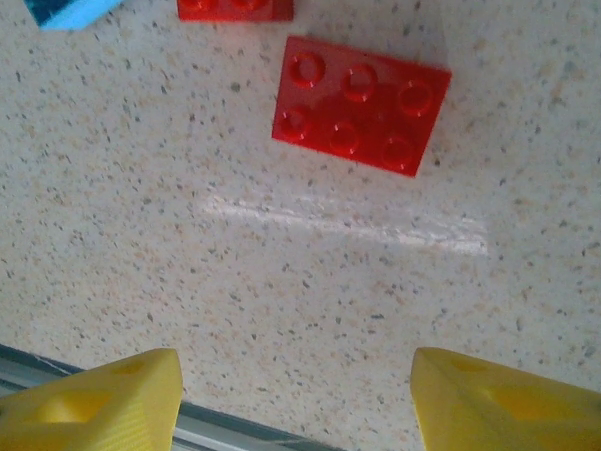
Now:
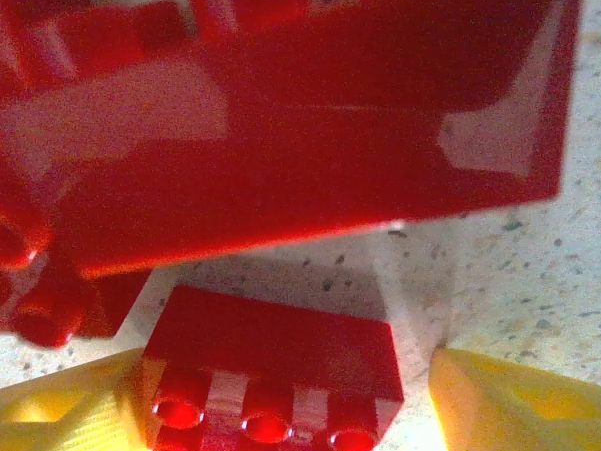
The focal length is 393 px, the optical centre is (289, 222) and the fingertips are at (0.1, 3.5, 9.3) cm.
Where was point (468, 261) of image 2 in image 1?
[510, 3]
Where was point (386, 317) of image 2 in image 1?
[447, 61]
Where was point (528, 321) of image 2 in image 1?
[557, 63]
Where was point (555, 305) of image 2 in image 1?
[578, 46]
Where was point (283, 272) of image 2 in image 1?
[378, 19]
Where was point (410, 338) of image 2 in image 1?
[464, 84]
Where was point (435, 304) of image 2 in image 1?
[483, 48]
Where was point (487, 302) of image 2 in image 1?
[523, 44]
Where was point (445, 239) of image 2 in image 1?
out of view
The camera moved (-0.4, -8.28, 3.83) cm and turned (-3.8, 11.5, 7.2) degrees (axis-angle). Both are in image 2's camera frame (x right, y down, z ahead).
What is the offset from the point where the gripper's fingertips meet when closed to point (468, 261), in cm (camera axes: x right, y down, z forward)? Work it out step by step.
Same point in image 1: (510, 3)
Lens distortion: small
Corrected for the turn = (510, 3) rotated by (3.8, -11.5, -7.2) degrees = (394, -33)
Shift in y = -33 - 261 = -294 px
Pixels from centre = -33 - 222 = -255 px
Depth = (focal length * move down - pixels from centre * move ahead) / shift = (393 * (-8.28) - (-255) * 3.83) / (-294) = (-3254.04 - (-976.65)) / (-294) = -2277.39 / (-294) = 7.7 cm
Right of the camera = (x - centre x) * depth / focal length = (468 - 289) * 7.7 / 393 = 3.5 cm
Down from the camera = (y - centre y) * depth / focal length = (261 - 222) * 7.7 / 393 = 0.8 cm
From the fingertips = (right, down, depth) - fingertips = (3.5, 0.8, 7.7) - (0.1, 3.5, 9.3) = (3.4, -2.7, -1.6) cm
Is that point where the fingertips would close? no
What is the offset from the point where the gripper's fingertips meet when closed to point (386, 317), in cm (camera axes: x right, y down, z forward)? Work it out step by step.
Same point in image 1: (447, 61)
Lens distortion: small
Corrected for the turn = (447, 61) rotated by (3.8, -11.5, -7.2) degrees = (343, 26)
Shift in y = 26 - 317 = -291 px
Pixels from centre = 26 - 222 = -196 px
Depth = (focal length * move down - pixels from centre * move ahead) / shift = (393 * (-8.28) - (-196) * 3.83) / (-291) = (-3254.04 - (-750.68)) / (-291) = -2503.36 / (-291) = 8.6 cm
Right of the camera = (x - centre x) * depth / focal length = (386 - 289) * 8.6 / 393 = 2.1 cm
Down from the camera = (y - centre y) * depth / focal length = (317 - 222) * 8.6 / 393 = 2.1 cm
From the fingertips = (right, down, depth) - fingertips = (2.1, 2.1, 8.6) - (0.1, 3.5, 9.3) = (2.0, -1.4, -0.7) cm
Is that point where the fingertips would close? maybe
